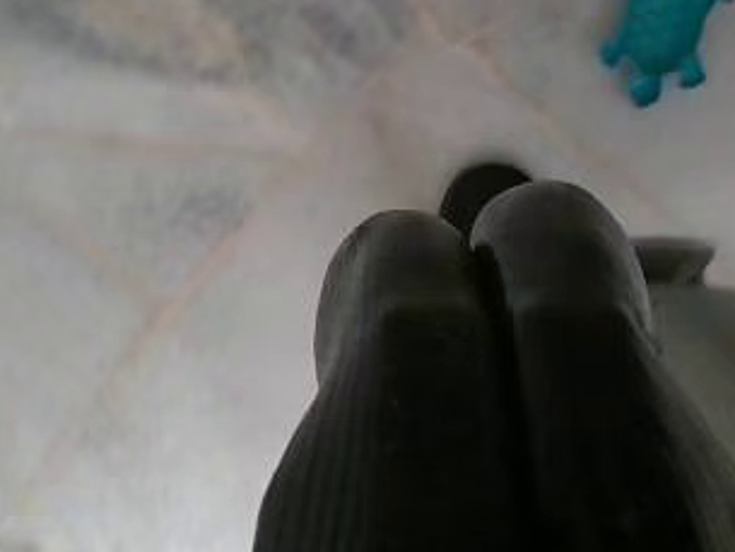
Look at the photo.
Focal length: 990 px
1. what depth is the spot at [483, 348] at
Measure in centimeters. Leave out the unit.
7.1
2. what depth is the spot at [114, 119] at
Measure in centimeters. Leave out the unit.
60.7
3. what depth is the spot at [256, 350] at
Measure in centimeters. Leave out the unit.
61.8
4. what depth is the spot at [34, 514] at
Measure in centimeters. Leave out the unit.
64.1
